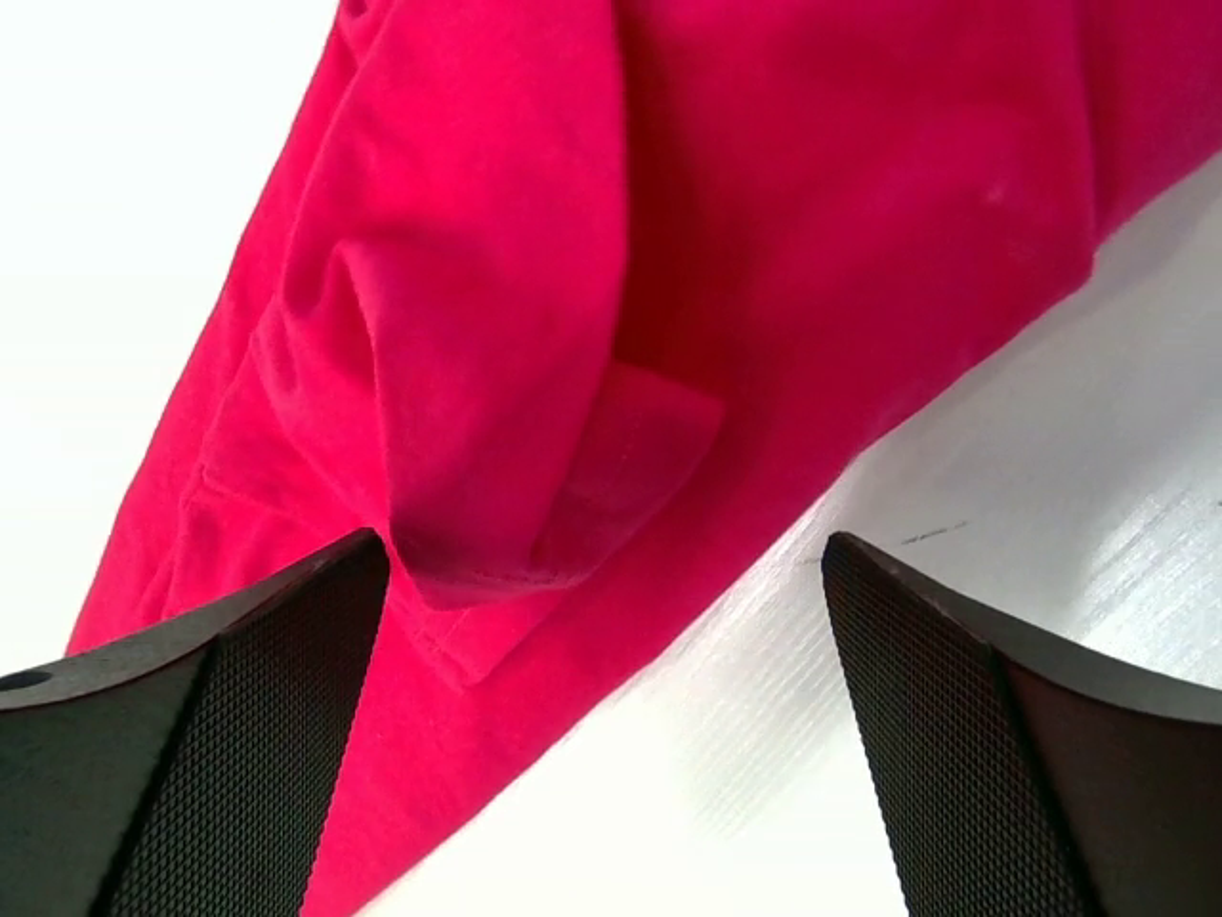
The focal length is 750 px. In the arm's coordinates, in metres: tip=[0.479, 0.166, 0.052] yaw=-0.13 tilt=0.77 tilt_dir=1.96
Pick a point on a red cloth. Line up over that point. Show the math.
Red cloth: at (592, 277)
Spot straight below the gripper: (609, 541)
Offset right in the picture ≈ -0.001 m
Offset up in the picture ≈ 0.052 m
Picture right, in the arm's axes = (cos(yaw), sin(yaw)) = (cos(-0.13), sin(-0.13)) = (0.992, -0.130)
Picture up, in the arm's axes = (-sin(yaw), cos(yaw)) = (0.130, 0.992)
Move = offset right × picture right + offset up × picture up = -0.001 × (0.992, -0.130) + 0.052 × (0.130, 0.992) = (0.006, 0.052) m
Goal = tip + move = (0.479, 0.166) + (0.006, 0.052) = (0.485, 0.218) m
Distance to move = √(0.006² + 0.052²) = 0.052 m
Lined up already (within 0.02 m)? 0.052 ≥ 0.02, so no
